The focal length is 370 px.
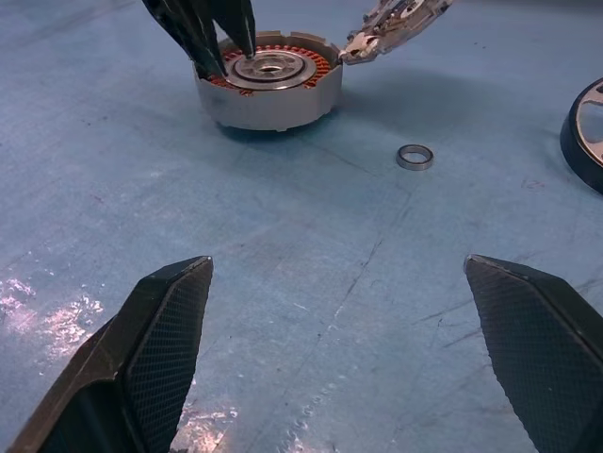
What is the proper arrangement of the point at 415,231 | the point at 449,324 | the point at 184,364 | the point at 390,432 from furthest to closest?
the point at 415,231
the point at 449,324
the point at 390,432
the point at 184,364

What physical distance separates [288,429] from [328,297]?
5.5 cm

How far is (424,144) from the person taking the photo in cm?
23.5

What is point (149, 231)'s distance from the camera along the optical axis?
7.62 inches

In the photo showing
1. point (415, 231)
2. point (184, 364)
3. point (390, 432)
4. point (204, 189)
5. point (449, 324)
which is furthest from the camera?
point (204, 189)

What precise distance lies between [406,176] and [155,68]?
0.25 meters

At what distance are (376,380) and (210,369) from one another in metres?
0.06

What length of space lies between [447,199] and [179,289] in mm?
164

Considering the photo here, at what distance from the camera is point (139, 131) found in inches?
10.18

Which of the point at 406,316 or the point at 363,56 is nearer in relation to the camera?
the point at 406,316

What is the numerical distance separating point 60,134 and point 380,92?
23.6 cm

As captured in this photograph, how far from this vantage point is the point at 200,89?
0.24m

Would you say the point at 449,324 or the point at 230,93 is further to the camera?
the point at 230,93

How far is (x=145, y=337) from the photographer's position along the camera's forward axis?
0.214ft

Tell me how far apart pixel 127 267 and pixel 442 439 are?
0.15 m

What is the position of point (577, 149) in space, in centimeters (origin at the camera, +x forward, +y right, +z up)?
(20.2, 15.4, 4.3)

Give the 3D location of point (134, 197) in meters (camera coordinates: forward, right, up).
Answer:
(0.212, -0.095, 0.017)

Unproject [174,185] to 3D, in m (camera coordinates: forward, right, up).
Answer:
(0.218, -0.073, 0.024)

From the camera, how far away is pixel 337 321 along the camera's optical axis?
6.11 inches

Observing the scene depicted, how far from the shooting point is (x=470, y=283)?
10.0 centimetres

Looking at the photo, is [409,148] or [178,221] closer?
[178,221]

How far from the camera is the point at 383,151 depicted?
0.763ft

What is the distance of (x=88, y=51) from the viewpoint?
0.36m
